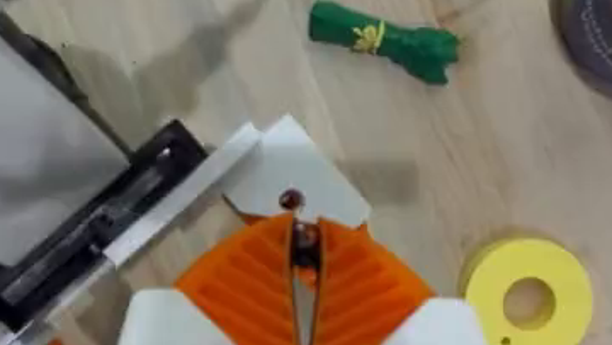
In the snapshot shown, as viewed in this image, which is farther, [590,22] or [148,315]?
[590,22]

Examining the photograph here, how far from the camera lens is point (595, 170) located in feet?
1.445

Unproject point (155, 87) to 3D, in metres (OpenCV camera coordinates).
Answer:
(-0.100, -0.056, 0.411)

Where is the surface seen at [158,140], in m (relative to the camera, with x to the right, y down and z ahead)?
(-0.052, -0.011, 0.220)

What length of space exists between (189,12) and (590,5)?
24.8 centimetres

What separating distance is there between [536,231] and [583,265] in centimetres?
4.3

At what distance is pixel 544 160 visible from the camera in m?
0.437

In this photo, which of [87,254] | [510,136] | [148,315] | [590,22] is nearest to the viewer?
[148,315]

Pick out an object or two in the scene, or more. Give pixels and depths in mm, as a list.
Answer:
- green vegetable (381,38): 404 mm
- bucket (594,17): 378 mm

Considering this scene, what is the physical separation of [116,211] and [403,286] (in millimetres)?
109

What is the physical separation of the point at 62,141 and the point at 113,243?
0.148 feet

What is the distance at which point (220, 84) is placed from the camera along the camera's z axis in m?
0.414

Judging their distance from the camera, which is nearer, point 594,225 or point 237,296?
point 237,296

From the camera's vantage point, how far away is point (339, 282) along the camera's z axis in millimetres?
161

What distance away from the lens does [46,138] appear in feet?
0.600

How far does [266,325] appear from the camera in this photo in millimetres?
143

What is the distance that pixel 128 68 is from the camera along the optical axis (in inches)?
16.09

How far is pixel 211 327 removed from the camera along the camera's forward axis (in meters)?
0.139
